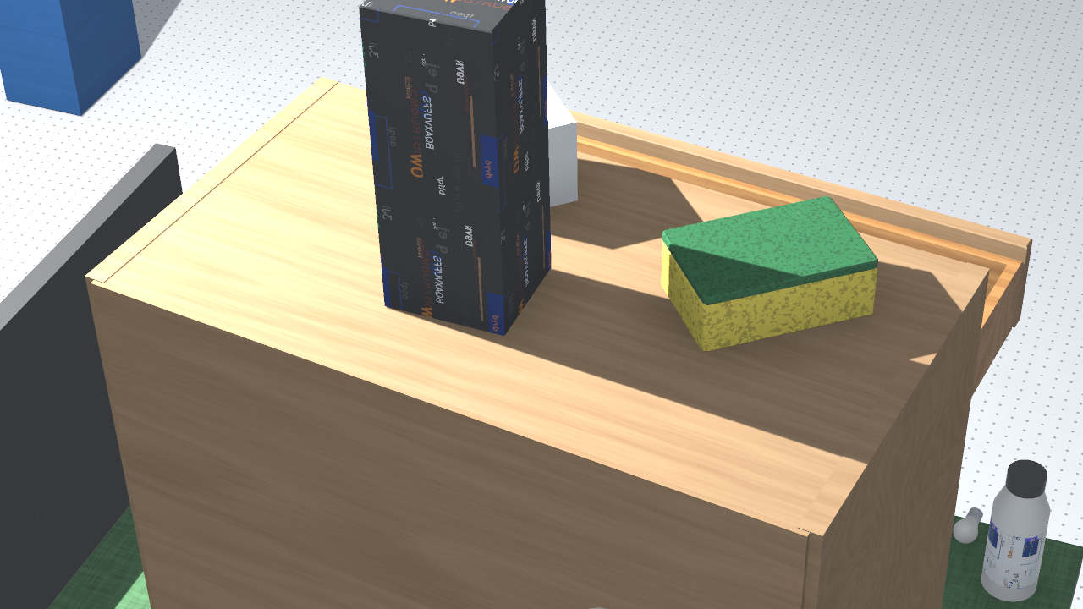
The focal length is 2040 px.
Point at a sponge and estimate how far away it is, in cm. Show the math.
Position in the image: (767, 272)
Edges: (667, 294), (870, 249)
Size in the image = sqrt((870 - 667)^2 + (294 - 249)^2) = 208 px
Actual size: about 11.9 cm
Depth = focal length * actual size / size in the image = 2040 * 11.9 / 208 = 116.7 cm
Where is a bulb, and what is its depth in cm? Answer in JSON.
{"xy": [968, 526], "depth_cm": 165.6}
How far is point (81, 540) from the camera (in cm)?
179.1
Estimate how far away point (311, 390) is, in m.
1.167
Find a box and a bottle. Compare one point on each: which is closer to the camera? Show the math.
Box: pixel (459, 155), depth: about 109.9 cm
Bottle: pixel (1017, 533), depth: about 157.0 cm
Depths: 109.9 < 157.0
Closer to the camera: box
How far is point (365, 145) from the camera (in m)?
1.326
